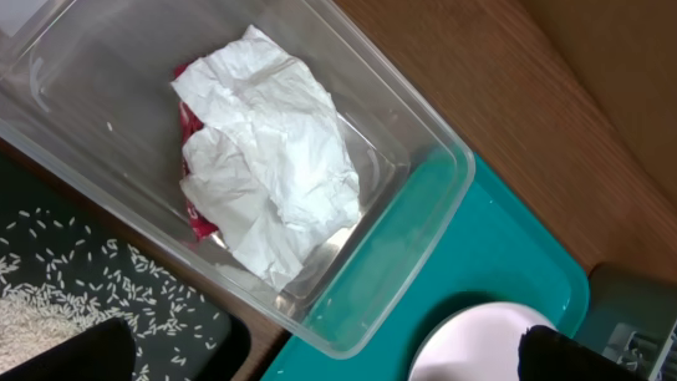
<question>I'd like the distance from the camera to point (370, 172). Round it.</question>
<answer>Depth: 0.39 meters.</answer>
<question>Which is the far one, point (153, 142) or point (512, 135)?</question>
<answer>Looks like point (512, 135).</answer>
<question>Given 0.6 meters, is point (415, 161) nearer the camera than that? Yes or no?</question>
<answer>Yes.</answer>
